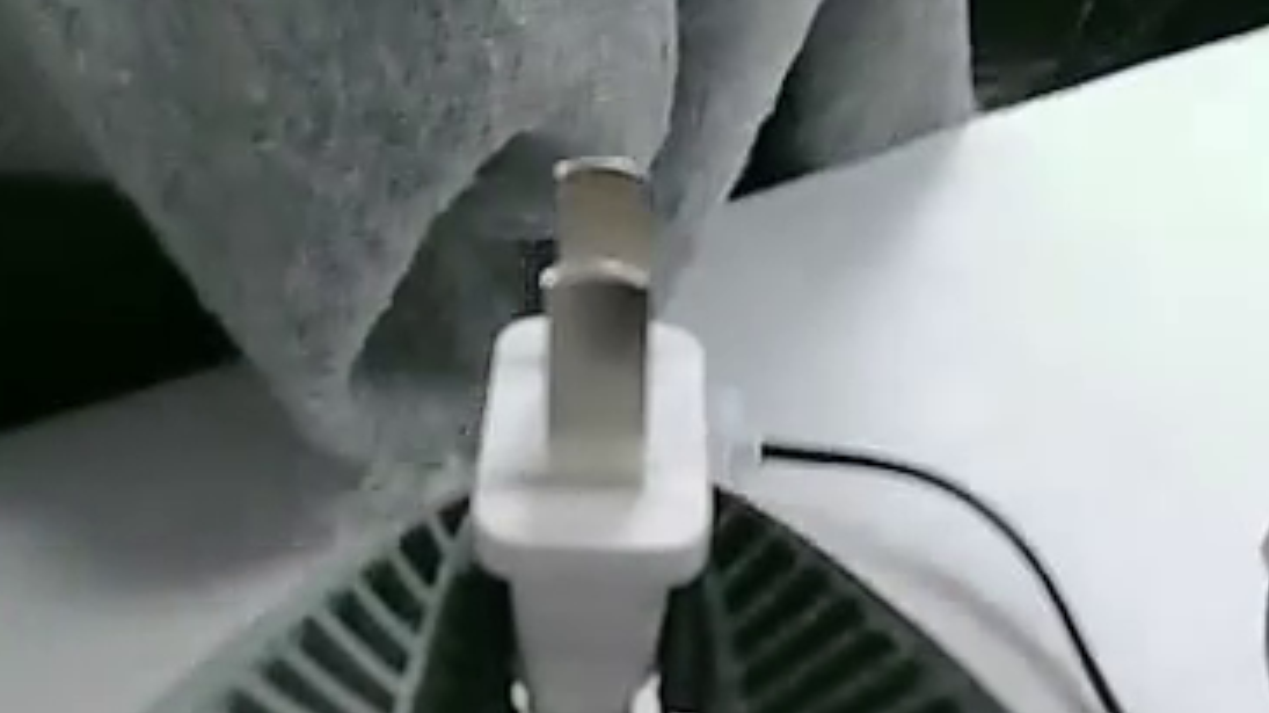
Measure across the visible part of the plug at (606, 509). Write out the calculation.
True size ~ 1.7 cm
Edges: (474, 509), (710, 509)
Apparent size = 710 - 474 = 236 px
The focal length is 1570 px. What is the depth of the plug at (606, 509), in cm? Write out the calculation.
Depth = focal length * true size / apparent size = 1570 * 1.7 / 236 = 11.3 cm
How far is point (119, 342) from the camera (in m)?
0.440
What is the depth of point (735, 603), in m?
0.112
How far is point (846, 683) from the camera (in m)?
0.101
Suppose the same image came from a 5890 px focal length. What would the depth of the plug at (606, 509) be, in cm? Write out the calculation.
Depth = focal length * true size / apparent size = 5890 * 1.7 / 236 = 42.4 cm
